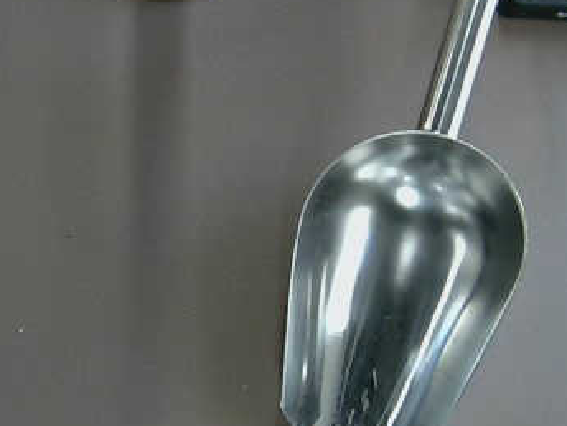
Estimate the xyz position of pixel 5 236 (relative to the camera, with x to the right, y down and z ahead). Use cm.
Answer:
(-13.4, 1.1, 35.6)

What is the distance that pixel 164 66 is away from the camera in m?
0.379

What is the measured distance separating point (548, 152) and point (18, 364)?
27.6 centimetres

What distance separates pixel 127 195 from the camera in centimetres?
36.6

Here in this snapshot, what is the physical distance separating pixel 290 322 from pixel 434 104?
11.3cm

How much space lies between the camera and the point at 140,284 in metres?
0.359

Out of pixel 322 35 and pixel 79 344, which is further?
pixel 322 35

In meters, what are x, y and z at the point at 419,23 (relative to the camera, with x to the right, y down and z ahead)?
(0.067, -0.095, 0.396)

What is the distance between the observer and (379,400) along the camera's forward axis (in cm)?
34.3

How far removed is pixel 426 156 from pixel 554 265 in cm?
9.3

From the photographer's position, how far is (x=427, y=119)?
34.0 centimetres

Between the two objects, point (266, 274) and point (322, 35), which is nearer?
point (266, 274)

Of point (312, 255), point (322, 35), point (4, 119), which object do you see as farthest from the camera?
point (322, 35)

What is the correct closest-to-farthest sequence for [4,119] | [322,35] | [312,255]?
[312,255] < [4,119] < [322,35]

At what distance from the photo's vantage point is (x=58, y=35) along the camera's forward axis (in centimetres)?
37.6

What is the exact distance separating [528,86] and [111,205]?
0.215 meters

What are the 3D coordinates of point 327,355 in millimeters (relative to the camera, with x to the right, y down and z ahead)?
(19, 64, 343)

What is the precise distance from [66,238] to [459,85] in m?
0.192

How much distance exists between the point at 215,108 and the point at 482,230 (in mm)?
138

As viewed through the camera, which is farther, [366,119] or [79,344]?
[366,119]

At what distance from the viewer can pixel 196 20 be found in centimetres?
38.5

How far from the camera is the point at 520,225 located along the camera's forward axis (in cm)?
33.6

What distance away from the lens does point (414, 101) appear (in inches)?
15.32
